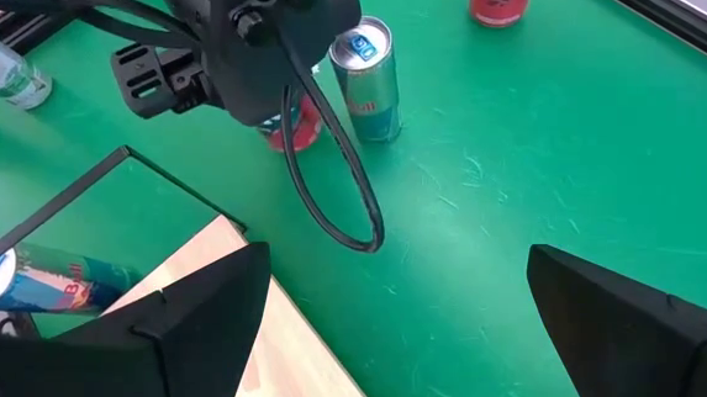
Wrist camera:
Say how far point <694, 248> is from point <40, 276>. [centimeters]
54.9 cm
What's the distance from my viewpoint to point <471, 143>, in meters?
0.414 m
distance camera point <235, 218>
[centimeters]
42.8 cm
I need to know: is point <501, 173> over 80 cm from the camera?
no
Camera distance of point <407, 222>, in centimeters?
39.6 cm
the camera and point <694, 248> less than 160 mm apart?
no
